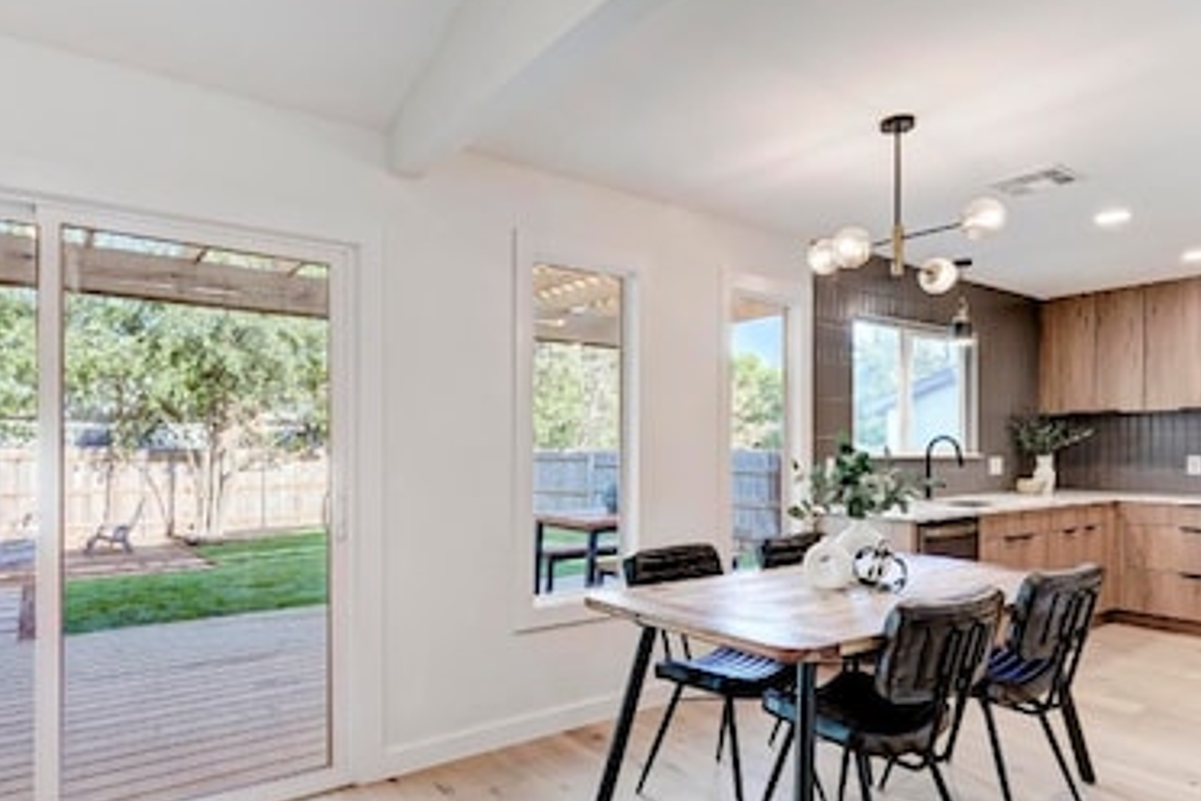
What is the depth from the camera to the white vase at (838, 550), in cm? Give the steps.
Opposite edges: (812, 584), (875, 525)
True size parallel to the image plane ≈ 30.1 cm
Apparent size = √((875 - 812)² + (584 - 525)²) = 86 px
Focal length ≈ 840 px
Distance from the camera = focal length · true size / apparent size = 840 · 30.1 / 86 = 294.0 cm
